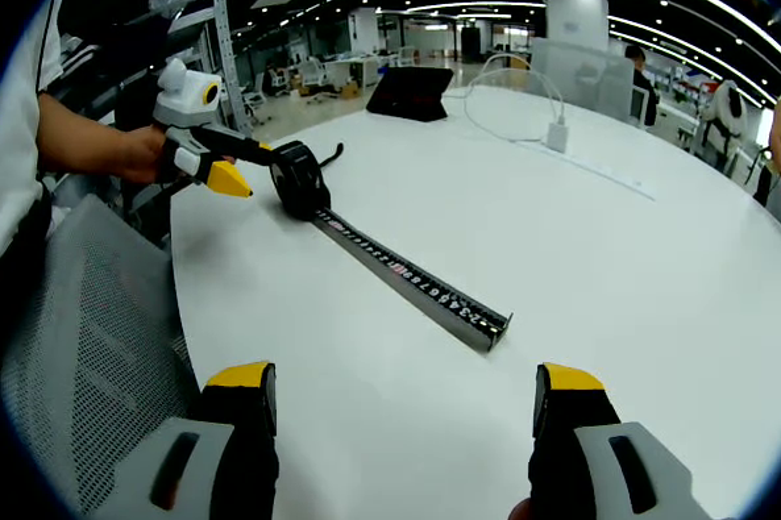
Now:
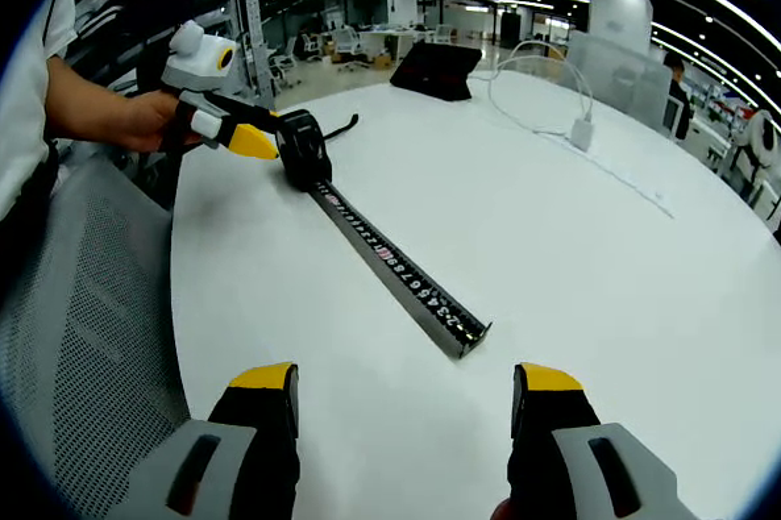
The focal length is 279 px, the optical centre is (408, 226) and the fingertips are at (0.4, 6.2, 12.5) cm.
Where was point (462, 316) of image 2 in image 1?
[484, 313]
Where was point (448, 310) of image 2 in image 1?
[469, 310]
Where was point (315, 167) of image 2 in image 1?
[314, 196]
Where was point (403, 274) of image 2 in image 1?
[421, 284]
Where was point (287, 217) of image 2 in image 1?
[291, 246]
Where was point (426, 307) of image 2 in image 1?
[449, 310]
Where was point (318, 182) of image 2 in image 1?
[318, 210]
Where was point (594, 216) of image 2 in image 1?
[582, 210]
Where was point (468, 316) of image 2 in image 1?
[489, 312]
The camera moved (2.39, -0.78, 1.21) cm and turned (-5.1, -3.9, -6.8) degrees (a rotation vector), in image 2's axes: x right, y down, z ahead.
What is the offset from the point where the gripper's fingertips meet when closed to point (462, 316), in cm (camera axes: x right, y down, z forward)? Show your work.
Match in image 1: (484, 313)
Lens distortion: small
Corrected for the turn = (484, 313) rotated by (5.1, 3.9, 6.8) degrees = (493, 297)
Disparity in x = 493 - 462 = 31 px
Pixels from centre = 493 - 408 = 85 px
Depth = (focal length * move right - pixels from centre * move ahead) / disparity = (279 * 2.39 - 85 * 1.21) / 31 = (666.81 - 102.85) / 31 = 563.96 / 31 = 18.2 cm
Right of the camera: about 3.8 cm
Down from the camera: about 6.2 cm
From the fingertips = (right, down, depth) - fingertips = (3.8, 6.2, 18.2) - (0.4, 6.2, 12.5) = (3.4, 0.0, 5.7) cm
Would closing now pinch that exact spot? no
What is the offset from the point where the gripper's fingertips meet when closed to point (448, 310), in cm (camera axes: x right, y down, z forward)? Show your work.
Match in image 1: (469, 310)
Lens distortion: small
Corrected for the turn = (469, 310) rotated by (5.1, 3.9, 6.8) degrees = (479, 292)
Disparity in x = 479 - 448 = 31 px
Pixels from centre = 479 - 408 = 71 px
Depth = (focal length * move right - pixels from centre * move ahead) / disparity = (279 * 2.39 - 71 * 1.21) / 31 = (666.81 - 85.91) / 31 = 580.9 / 31 = 18.7 cm
Right of the camera: about 2.8 cm
Down from the camera: about 5.8 cm
From the fingertips = (right, down, depth) - fingertips = (2.8, 5.8, 18.7) - (0.4, 6.2, 12.5) = (2.4, -0.4, 6.2) cm
Would closing now pinch that exact spot? no
